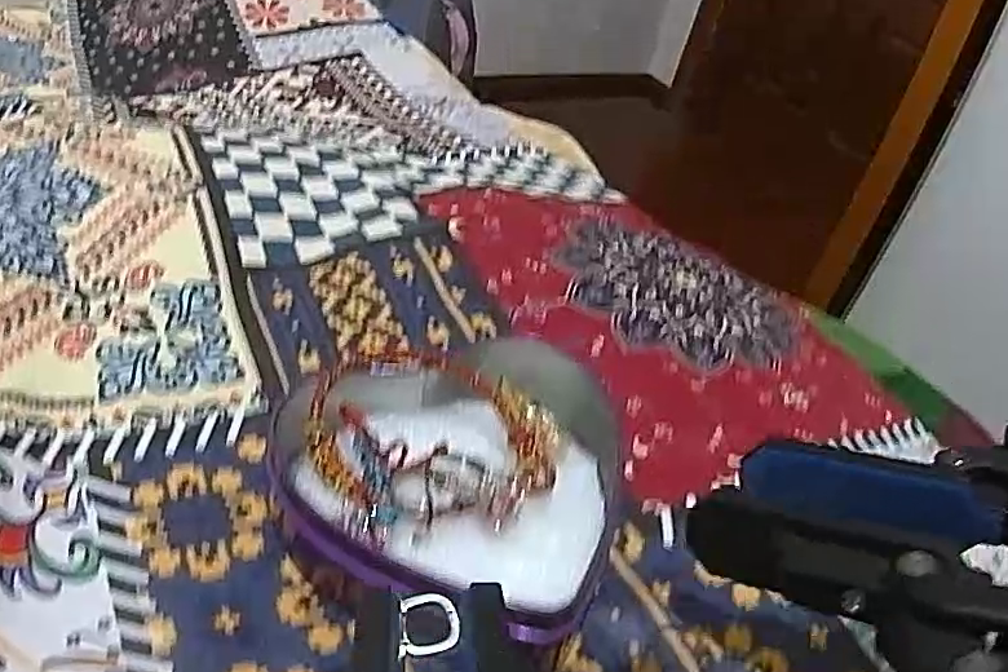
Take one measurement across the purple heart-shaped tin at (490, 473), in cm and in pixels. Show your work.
Actual size: about 9.8 cm
Edges: (289, 395), (619, 524)
Size in pixels = sqrt((619 - 289)^2 + (524 - 395)^2) = 354 px
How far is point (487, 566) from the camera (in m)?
0.19
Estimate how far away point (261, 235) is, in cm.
31.9
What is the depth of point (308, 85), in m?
0.59
